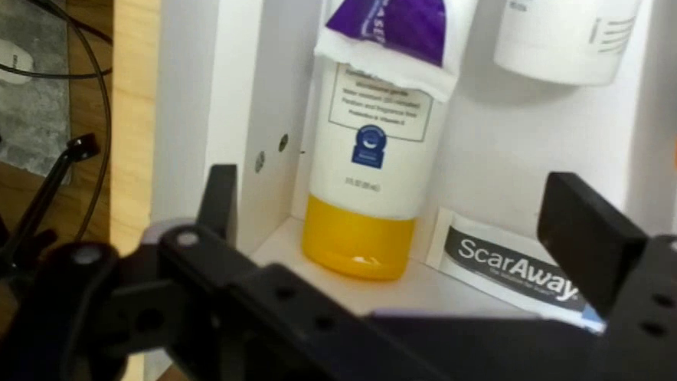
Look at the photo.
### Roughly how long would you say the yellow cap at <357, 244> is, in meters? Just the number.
0.043

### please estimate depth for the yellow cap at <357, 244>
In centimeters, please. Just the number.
22.1

